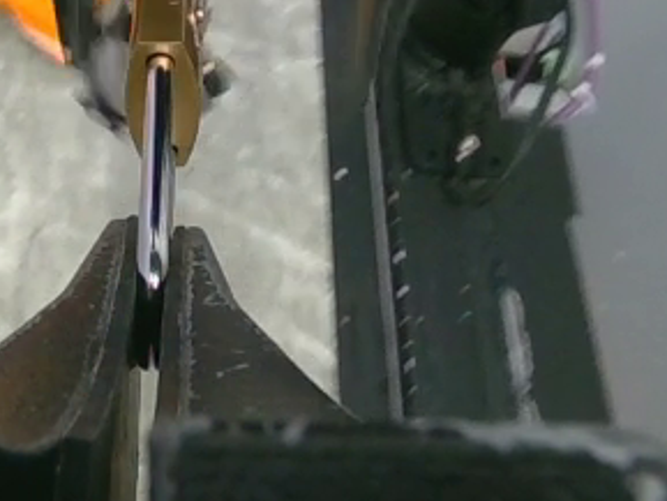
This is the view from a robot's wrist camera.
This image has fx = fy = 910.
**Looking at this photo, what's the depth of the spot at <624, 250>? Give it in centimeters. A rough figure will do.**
58

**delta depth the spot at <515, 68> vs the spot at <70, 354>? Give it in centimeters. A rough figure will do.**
50

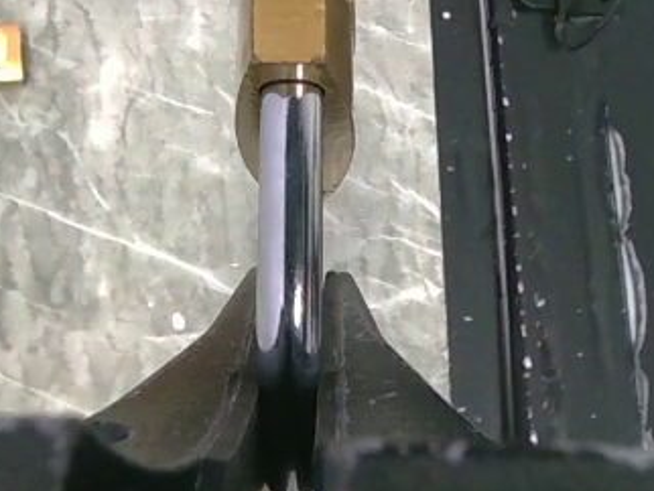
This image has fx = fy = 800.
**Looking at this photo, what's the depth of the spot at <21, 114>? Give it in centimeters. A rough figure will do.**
38

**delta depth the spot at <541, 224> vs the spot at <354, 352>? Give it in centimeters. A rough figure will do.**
32

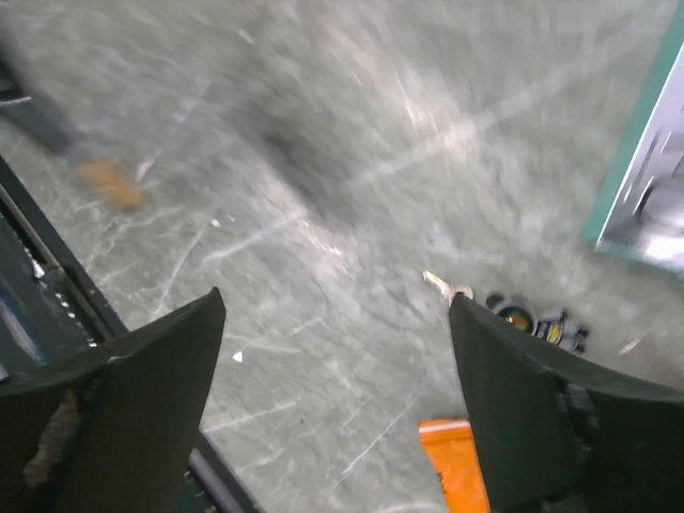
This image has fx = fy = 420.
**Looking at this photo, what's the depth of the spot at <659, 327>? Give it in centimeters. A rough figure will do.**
23

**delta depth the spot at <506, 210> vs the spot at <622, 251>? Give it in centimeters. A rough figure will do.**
6

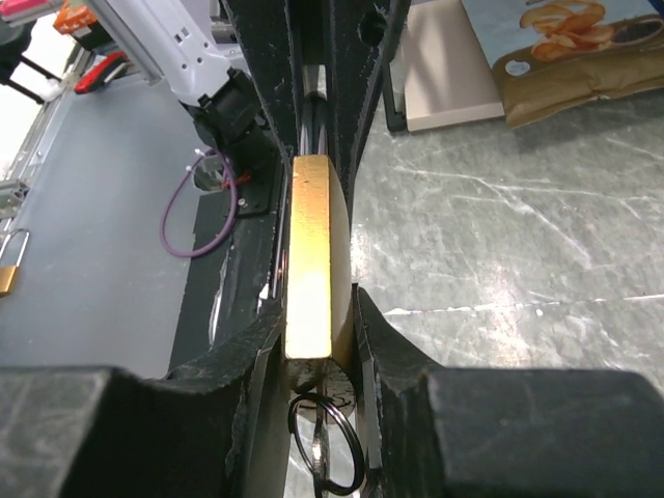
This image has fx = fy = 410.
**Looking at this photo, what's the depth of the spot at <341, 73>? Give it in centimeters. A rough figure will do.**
12

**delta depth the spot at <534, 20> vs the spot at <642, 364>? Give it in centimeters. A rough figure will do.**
14

